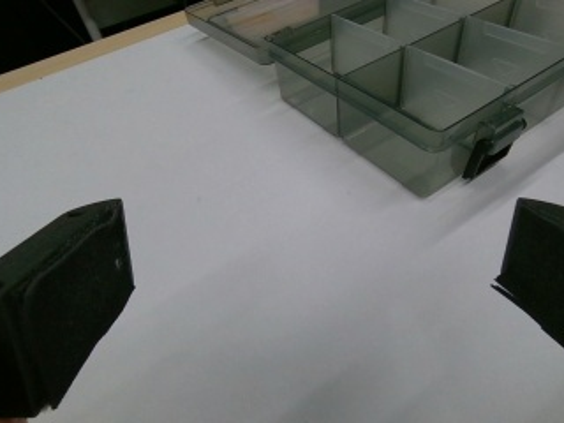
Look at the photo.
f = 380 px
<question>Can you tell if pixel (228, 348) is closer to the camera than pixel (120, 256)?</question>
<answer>No.</answer>
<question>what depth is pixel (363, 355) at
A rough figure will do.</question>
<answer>14 cm.</answer>
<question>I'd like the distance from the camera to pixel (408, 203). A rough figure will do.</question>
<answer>19 cm.</answer>
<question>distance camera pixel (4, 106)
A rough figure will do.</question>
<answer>31 cm.</answer>
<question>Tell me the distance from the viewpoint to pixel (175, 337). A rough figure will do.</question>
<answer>16 cm.</answer>
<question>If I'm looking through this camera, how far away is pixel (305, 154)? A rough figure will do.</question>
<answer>22 cm.</answer>
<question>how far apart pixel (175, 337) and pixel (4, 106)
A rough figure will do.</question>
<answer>27 cm.</answer>
